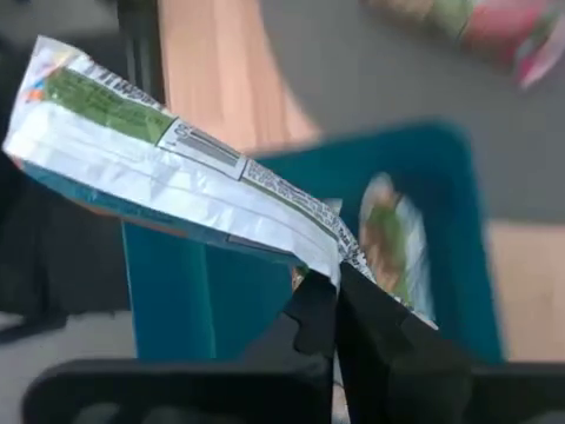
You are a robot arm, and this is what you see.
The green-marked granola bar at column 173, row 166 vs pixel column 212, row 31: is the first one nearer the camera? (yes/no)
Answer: Yes.
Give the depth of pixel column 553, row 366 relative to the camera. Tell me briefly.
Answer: It's roughly 3.4 centimeters from the lens.
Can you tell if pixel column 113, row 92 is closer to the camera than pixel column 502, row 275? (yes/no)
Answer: Yes.
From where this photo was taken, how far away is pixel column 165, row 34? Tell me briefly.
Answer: 29.5 centimeters.
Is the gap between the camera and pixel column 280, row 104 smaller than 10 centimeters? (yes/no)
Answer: No.
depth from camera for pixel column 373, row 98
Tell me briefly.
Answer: Roughly 23.7 centimeters from the viewpoint.
